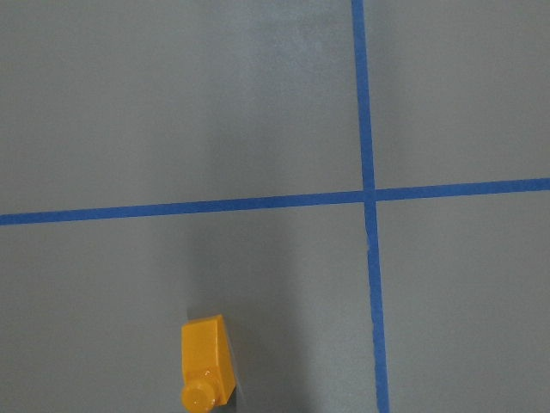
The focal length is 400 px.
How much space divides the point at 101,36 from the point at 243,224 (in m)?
0.22

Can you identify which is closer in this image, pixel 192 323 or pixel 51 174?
pixel 192 323

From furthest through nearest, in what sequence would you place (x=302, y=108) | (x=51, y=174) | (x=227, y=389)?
(x=51, y=174) > (x=302, y=108) > (x=227, y=389)

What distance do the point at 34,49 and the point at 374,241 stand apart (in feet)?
1.17

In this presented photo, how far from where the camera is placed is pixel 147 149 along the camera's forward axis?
0.36m

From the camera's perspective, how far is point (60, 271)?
36.5cm

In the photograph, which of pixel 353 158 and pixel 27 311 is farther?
pixel 27 311

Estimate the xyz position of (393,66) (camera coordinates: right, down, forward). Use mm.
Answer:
(99, -117, 337)

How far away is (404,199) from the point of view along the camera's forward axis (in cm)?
33.5

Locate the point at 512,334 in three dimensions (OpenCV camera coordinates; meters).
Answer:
(0.194, 0.106, 0.325)

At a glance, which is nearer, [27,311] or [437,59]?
[437,59]

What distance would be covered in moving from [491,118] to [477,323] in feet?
0.56

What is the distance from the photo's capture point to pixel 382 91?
1.107 ft

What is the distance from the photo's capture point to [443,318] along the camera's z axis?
33.0 centimetres

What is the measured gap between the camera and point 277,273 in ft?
1.13

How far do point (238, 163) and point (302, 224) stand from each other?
0.08 m

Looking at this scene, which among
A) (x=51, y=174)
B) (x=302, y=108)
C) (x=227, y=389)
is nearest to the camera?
(x=227, y=389)

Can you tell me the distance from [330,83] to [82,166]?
0.774 feet

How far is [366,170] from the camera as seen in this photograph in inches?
13.30

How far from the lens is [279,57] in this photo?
347 millimetres

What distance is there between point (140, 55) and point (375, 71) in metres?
0.21

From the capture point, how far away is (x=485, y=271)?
32.7cm

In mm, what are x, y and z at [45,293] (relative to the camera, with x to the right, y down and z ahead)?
(-213, 82, 366)
